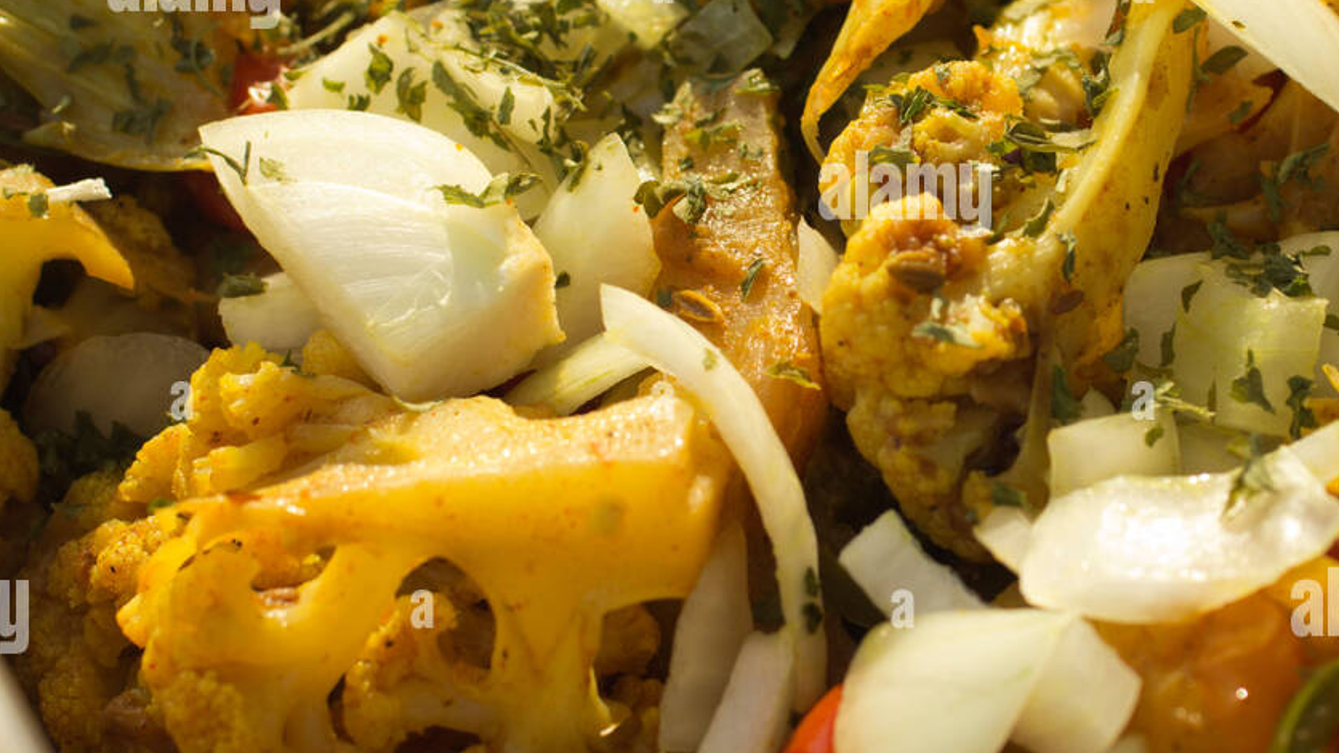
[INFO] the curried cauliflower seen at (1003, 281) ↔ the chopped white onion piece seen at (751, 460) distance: 2.8 cm
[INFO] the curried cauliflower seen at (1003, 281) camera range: 22.8 cm
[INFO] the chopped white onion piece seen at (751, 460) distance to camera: 22.3 cm
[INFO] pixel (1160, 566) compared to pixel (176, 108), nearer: pixel (1160, 566)
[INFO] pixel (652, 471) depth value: 22.0 cm
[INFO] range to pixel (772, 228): 24.6 cm
